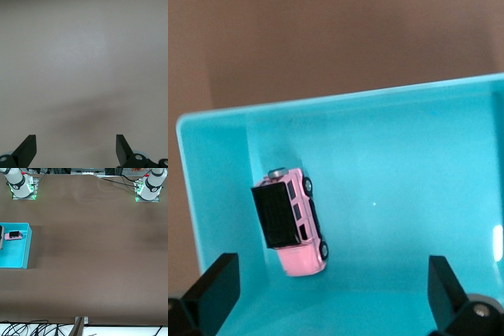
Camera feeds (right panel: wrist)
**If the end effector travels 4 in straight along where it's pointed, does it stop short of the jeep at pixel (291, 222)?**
yep

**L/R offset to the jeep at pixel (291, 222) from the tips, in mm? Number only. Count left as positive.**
+58

